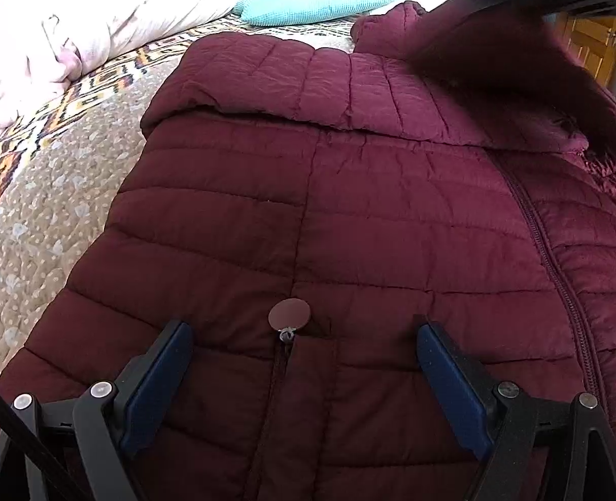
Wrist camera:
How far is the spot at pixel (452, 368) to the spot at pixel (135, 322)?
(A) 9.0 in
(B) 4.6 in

B

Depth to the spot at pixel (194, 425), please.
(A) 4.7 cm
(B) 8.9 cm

B

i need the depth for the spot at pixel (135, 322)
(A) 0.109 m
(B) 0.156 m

A

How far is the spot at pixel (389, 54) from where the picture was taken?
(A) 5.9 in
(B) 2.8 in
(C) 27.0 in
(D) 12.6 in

D

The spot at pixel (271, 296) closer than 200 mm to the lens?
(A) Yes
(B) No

A

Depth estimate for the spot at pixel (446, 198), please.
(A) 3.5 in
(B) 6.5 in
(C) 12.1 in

B

